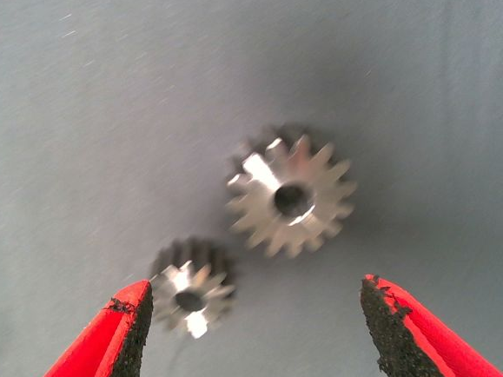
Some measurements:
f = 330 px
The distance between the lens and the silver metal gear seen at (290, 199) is 14.2 cm.
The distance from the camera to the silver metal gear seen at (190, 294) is 16.2 cm.
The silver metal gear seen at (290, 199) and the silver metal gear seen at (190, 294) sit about 6.8 cm from each other.
